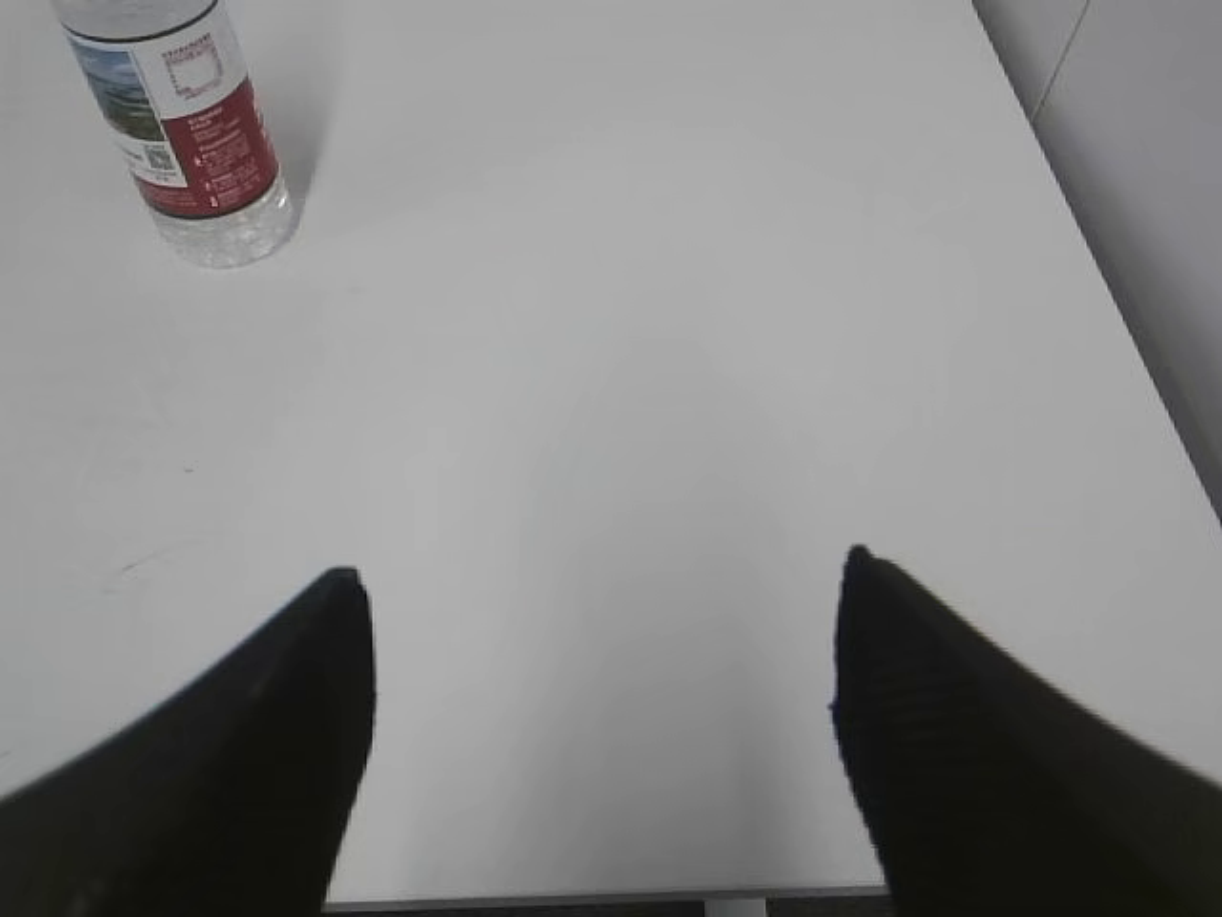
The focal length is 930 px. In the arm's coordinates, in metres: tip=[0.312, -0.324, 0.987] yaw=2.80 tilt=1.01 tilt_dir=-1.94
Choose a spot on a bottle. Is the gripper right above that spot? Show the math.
Bottle: pixel (163, 65)
Spot straight below the gripper: (558, 878)
Error right in the picture ~ -0.163 m
Error up in the picture ~ 0.280 m
Picture right, in the arm's axes = (cos(yaw), sin(yaw)) = (cos(2.80), sin(2.80)) = (-0.942, 0.335)
Picture up, in the arm's axes = (-sin(yaw), cos(yaw)) = (-0.335, -0.942)
Move = error right * picture right + error up * picture up = -0.163 * (-0.942, 0.335) + 0.280 * (-0.335, -0.942) = (0.060, -0.318) m
Target = tip + move = (0.312, -0.324) + (0.060, -0.318) = (0.372, -0.642) m
Distance to move = sqrt(0.060**2 + (-0.318)**2) = 0.324 m
Lined up (within 0.02 m)? 0.324 >= 0.02, so no
